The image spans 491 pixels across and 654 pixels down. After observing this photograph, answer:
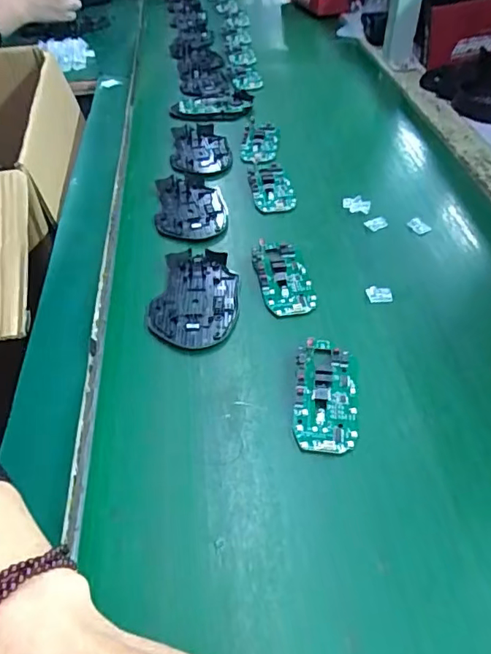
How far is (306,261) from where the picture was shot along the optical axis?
1.564ft

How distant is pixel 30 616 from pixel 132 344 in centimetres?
22.1

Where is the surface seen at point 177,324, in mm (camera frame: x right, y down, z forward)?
(-56, -2, 421)

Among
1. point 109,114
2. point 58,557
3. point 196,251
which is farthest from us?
point 109,114

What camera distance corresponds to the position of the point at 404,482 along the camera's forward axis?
32.9 centimetres

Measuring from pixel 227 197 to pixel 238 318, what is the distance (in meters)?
0.181

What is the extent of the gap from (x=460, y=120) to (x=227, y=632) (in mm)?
637

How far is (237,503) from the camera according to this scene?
1.050 feet

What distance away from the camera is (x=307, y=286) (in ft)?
1.482

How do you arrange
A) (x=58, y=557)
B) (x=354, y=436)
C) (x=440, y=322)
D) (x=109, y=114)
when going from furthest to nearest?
(x=109, y=114)
(x=440, y=322)
(x=354, y=436)
(x=58, y=557)

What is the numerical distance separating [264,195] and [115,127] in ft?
0.809

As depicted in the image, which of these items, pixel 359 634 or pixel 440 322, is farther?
pixel 440 322

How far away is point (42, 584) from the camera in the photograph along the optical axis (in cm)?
23.7

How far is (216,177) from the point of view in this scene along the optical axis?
574 millimetres

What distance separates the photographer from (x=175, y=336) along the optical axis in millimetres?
414

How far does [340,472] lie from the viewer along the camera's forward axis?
33.5 cm

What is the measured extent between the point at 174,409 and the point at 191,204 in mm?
244

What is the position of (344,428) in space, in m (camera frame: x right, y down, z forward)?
(0.069, 0.071, 0.355)

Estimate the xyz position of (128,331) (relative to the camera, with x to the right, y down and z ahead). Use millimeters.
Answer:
(-97, 4, 423)

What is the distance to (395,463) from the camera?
0.338m

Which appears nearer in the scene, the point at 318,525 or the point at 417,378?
the point at 318,525

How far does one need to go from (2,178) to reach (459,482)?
1.405ft

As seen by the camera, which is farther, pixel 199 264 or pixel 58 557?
pixel 199 264
